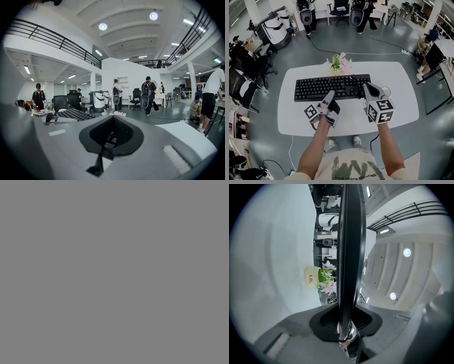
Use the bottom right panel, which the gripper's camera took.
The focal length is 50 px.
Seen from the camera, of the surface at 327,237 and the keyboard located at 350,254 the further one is the surface at 327,237.
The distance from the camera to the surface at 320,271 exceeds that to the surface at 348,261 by 9.5 inches.
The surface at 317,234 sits 76.2 inches from the camera.
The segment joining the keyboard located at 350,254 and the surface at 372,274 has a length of 268.1 inches.
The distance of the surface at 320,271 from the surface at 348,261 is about 11.1 inches.
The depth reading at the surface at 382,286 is 183.8 inches.
